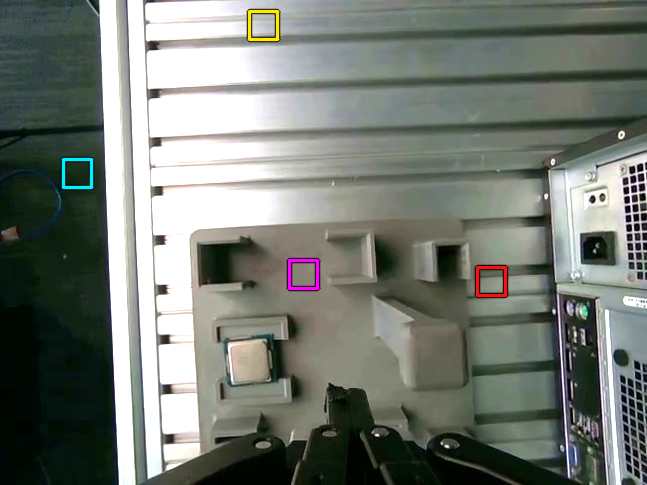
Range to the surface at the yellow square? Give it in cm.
32.7
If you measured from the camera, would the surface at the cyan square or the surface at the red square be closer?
surface at the red square
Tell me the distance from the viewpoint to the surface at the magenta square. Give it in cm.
31.6
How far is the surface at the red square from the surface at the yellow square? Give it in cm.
28.2
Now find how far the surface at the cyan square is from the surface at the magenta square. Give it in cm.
114.5
